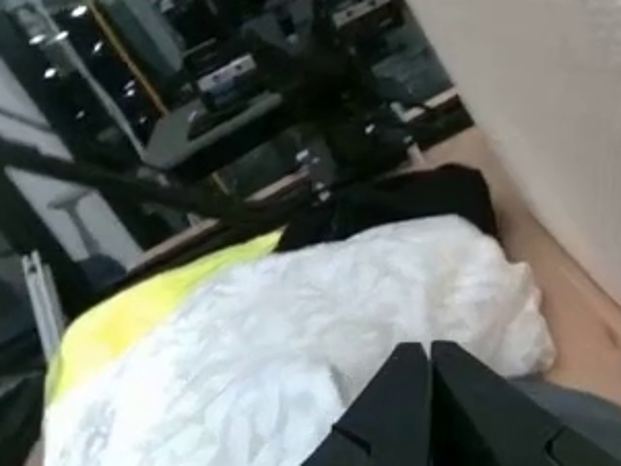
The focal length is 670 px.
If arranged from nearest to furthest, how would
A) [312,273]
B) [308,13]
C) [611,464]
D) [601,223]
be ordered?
[611,464] → [601,223] → [312,273] → [308,13]

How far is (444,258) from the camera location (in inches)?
15.09

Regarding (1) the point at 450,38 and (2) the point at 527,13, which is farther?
(1) the point at 450,38

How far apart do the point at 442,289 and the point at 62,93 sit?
3.807 metres

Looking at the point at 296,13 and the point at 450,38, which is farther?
the point at 296,13

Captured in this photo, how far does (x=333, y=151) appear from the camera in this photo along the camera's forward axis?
0.761 m

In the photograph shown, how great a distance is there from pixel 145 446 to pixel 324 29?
0.375 m

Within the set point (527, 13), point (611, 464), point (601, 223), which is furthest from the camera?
point (601, 223)

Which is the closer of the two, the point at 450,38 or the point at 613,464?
the point at 613,464

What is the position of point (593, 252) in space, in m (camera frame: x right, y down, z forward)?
(0.147, 0.010, 0.335)

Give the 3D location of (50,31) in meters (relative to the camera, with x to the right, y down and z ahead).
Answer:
(-1.369, -1.067, 3.703)

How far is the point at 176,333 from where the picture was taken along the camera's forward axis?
47.5 centimetres

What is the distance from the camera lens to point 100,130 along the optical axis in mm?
3863

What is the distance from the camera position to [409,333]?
1.117 ft

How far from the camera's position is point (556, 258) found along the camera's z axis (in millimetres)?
418

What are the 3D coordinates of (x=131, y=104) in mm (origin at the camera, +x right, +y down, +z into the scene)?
(-985, -714, 3830)

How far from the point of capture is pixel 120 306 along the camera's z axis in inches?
24.31

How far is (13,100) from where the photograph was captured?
3730 millimetres

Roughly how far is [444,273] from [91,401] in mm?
273

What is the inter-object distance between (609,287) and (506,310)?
0.056 m

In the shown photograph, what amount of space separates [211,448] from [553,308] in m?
0.220

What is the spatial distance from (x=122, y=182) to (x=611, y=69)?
0.648 meters

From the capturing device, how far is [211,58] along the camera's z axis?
0.568 m
